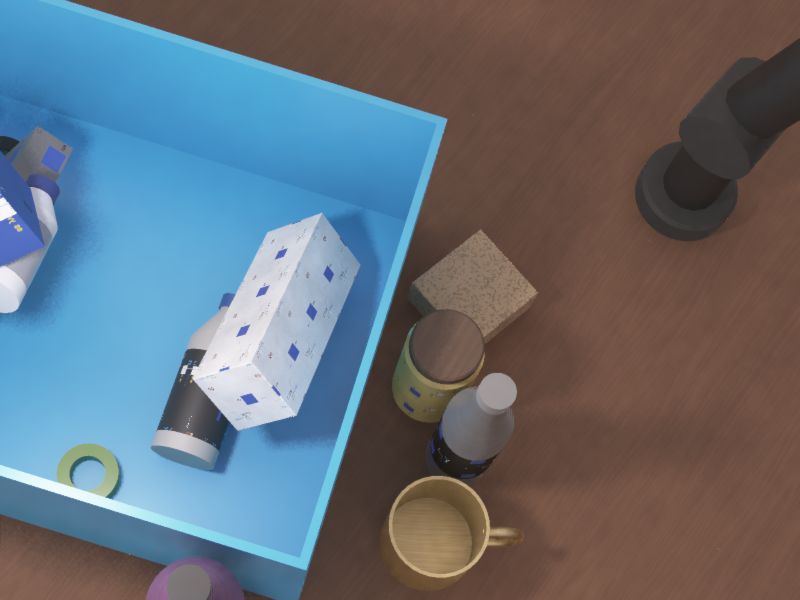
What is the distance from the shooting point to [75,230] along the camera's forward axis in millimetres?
1331

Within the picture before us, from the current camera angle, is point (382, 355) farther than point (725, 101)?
Yes

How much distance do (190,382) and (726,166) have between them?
1.714ft

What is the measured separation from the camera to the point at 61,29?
1204 millimetres

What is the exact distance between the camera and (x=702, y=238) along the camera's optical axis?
1394 millimetres

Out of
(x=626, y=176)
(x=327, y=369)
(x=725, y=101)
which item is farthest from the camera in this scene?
(x=626, y=176)

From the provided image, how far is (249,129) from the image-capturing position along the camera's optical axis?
1.280 meters

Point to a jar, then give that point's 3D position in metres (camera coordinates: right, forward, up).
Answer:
(437, 363), at (0.032, 1.178, -0.055)

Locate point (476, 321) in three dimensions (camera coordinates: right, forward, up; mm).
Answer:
(73, 1298, -20)

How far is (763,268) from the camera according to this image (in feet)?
4.582

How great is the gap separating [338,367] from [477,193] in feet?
0.771

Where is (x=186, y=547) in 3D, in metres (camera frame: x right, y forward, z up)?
(-0.171, 1.098, -0.199)

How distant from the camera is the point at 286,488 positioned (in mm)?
1268

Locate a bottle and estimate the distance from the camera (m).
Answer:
[473, 430], 1.134 m

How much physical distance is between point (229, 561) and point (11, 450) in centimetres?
27.6

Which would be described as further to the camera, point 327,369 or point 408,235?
point 327,369

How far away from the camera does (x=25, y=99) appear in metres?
1.362

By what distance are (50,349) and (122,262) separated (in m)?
0.109

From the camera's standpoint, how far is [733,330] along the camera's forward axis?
1.370 m
